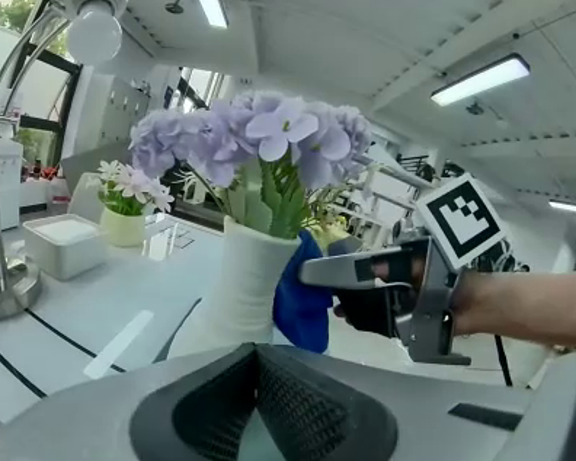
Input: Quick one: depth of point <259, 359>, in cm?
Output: 9.4 cm
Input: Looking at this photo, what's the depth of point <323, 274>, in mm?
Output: 204 mm
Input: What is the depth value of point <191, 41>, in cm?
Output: 262.6 cm
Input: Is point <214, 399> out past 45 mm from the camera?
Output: yes
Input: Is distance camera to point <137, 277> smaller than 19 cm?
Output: no
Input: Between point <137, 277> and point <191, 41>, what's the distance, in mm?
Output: 4006 mm
